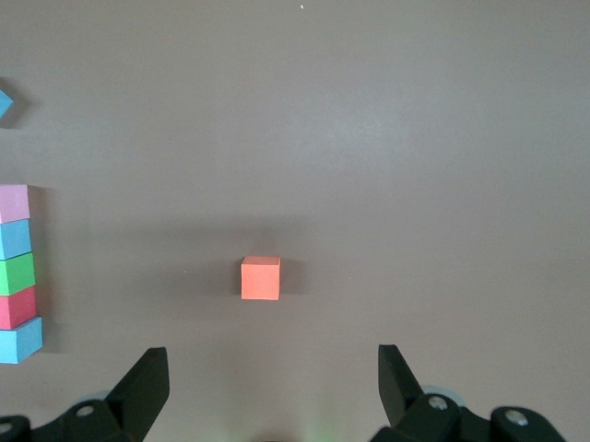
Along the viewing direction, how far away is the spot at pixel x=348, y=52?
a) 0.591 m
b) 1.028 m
a)
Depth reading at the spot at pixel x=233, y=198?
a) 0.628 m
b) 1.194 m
a)
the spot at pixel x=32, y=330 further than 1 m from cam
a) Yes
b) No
b)
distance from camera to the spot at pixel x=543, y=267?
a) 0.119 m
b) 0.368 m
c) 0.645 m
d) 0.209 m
c)
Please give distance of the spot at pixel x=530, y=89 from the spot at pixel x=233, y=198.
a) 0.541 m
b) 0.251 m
a)
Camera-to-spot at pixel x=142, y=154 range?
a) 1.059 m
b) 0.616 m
b)
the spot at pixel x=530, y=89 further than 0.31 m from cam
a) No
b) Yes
b)
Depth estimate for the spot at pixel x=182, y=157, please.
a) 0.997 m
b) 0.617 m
b)
